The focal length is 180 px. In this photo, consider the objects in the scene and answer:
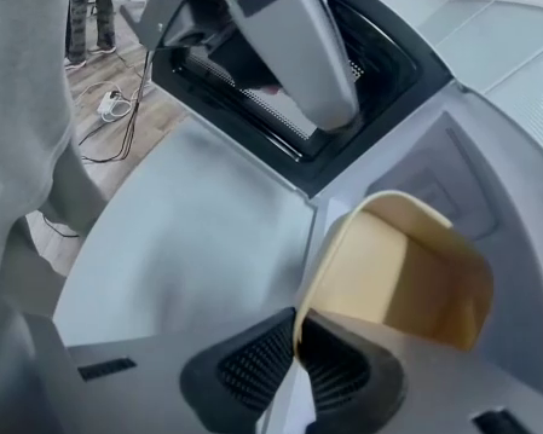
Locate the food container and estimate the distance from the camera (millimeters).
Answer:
[397,278], 120 millimeters

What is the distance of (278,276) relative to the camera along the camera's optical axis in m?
0.226

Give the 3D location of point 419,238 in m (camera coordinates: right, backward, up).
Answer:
(0.115, -0.114, -0.017)

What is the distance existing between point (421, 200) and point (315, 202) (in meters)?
0.167

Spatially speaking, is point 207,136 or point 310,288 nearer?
point 310,288

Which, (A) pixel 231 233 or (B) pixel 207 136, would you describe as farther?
(B) pixel 207 136

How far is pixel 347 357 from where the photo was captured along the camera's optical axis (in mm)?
59

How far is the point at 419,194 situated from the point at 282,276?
229 millimetres

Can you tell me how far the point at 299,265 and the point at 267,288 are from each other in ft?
0.181

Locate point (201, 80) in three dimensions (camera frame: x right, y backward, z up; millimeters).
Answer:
(-107, -225, 195)

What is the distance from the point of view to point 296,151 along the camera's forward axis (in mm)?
241

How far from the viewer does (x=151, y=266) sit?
0.585 ft

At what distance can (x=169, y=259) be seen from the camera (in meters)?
0.188

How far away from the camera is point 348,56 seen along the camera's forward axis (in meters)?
0.132

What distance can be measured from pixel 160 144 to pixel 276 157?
6.56 inches

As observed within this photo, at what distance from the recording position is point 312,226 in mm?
277

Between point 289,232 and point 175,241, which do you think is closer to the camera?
point 175,241

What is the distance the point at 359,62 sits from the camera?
0.131 m
